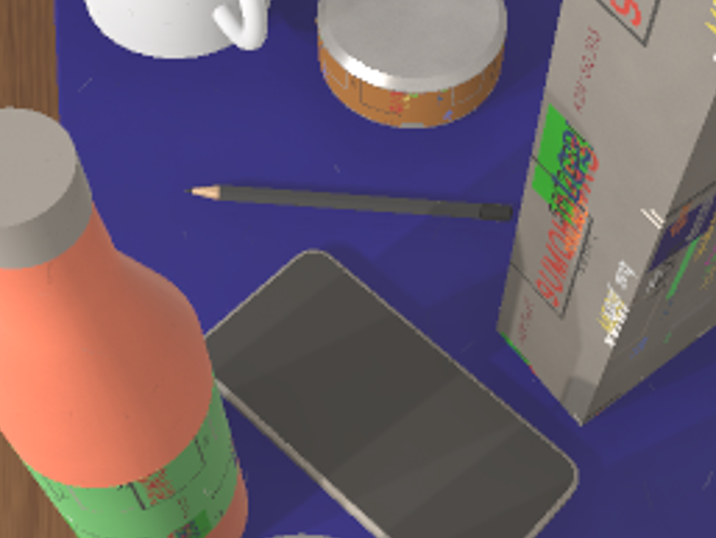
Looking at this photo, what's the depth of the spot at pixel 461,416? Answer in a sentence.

The distance from the camera to the spot at pixel 461,416 is 18.4 inches.

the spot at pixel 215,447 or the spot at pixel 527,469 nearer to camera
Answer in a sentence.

Between the spot at pixel 215,447 and the spot at pixel 527,469, the one that comes first in depth is the spot at pixel 215,447.

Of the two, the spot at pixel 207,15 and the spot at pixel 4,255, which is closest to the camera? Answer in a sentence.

Of the spot at pixel 207,15 and the spot at pixel 4,255, the shallower in depth is the spot at pixel 4,255.

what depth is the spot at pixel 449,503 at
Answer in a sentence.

The camera sees the spot at pixel 449,503 at a depth of 17.8 inches.

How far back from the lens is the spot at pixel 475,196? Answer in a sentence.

The distance from the camera to the spot at pixel 475,196 is 20.8 inches.

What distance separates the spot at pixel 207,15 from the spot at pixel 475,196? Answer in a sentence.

distance from the spot at pixel 207,15 to the spot at pixel 475,196 is roughly 5.7 inches

